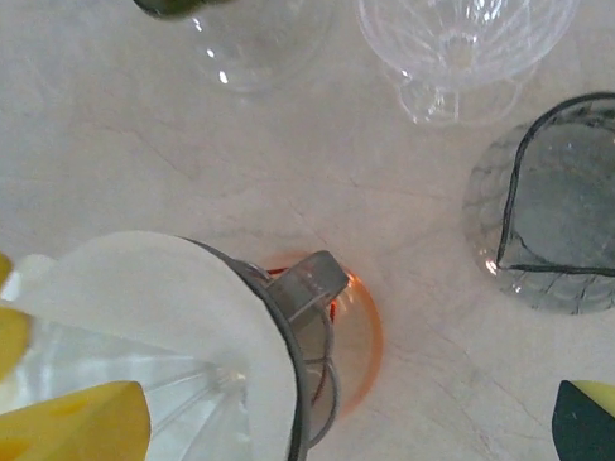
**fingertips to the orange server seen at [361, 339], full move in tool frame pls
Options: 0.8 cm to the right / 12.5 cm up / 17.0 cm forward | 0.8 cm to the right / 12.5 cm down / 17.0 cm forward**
0.8 cm to the right / 12.5 cm down / 17.0 cm forward

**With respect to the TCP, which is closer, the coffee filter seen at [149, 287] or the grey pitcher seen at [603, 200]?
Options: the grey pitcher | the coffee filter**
the coffee filter

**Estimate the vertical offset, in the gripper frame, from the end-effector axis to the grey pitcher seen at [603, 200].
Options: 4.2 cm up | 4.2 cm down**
4.2 cm down

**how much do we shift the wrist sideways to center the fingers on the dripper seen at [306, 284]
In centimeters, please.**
1.4 cm to the left

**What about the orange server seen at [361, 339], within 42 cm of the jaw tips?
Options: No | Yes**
Yes

